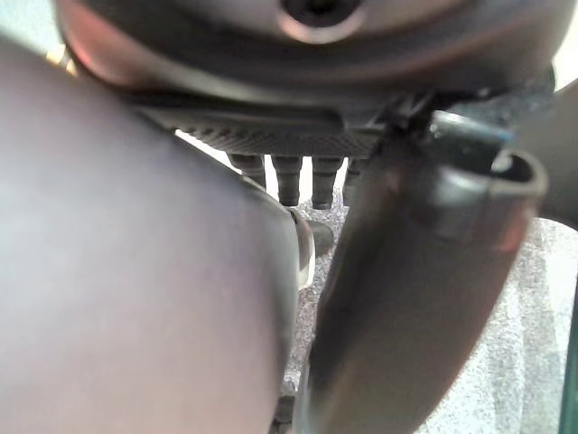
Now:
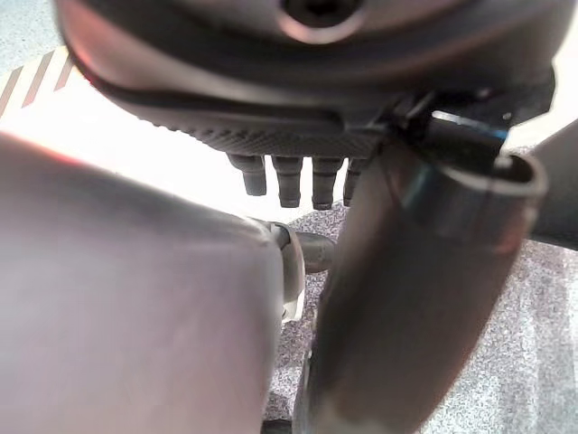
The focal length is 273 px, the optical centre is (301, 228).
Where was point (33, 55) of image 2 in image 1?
hidden
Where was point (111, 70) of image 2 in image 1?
on the gripper
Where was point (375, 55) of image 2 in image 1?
on the gripper
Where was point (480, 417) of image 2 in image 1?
[472, 381]
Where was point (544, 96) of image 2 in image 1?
on the gripper
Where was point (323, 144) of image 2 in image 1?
on the gripper
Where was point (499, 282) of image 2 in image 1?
on the gripper
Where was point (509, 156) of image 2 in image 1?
on the gripper
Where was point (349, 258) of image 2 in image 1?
on the gripper
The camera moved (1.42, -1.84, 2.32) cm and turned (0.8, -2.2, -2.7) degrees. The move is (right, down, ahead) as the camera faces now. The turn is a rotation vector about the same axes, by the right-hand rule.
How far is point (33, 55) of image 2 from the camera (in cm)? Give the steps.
Match in image 1: hidden, so can't triangulate
Depth: about 51.8 cm
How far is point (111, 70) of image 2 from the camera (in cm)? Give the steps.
Match in image 1: it moves with the camera, so can't triangulate
Depth: about 5.1 cm
